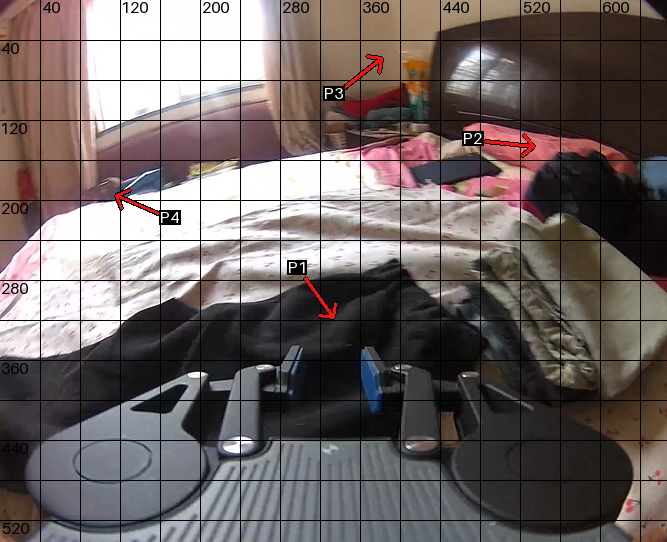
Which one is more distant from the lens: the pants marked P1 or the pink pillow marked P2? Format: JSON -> {"value": "pink pillow"}
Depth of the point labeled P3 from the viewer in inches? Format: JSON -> {"value_in": 62.1}
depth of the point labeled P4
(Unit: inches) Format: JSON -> {"value_in": 59.2}
